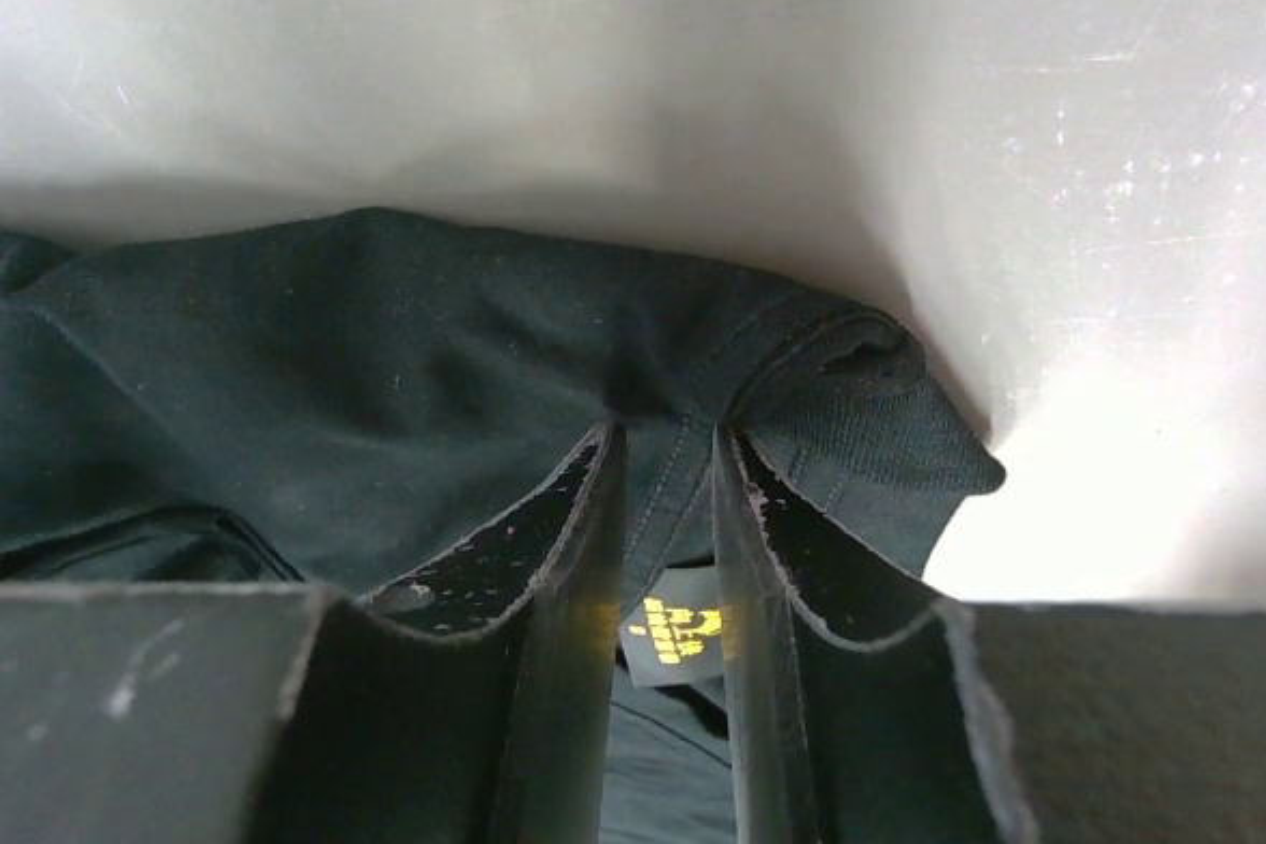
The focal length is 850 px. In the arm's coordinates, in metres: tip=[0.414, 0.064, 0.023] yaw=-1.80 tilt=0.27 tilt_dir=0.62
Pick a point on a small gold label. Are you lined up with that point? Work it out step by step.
Small gold label: at (674, 631)
Going straight down, the gripper lands at: (672, 431)
Gap right in the picture: about -0.001 m
Gap up in the picture: about -0.076 m
Picture right, in the arm's axes = (cos(yaw), sin(yaw)) = (cos(-1.80), sin(-1.80)) = (-0.227, -0.974)
Picture up, in the arm's axes = (-sin(yaw), cos(yaw)) = (0.974, -0.227)
Move = gap right * picture right + gap up * picture up = -0.001 * (-0.227, -0.974) + (-0.076) * (0.974, -0.227) = (-0.074, 0.018) m
Target = tip + move = (0.414, 0.064) + (-0.074, 0.018) = (0.340, 0.082) m
Length of the move = sqrt((-0.074)^2 + 0.018^2) = 0.076 m
Lined up (within 0.02 m)? 0.076 >= 0.02, so no
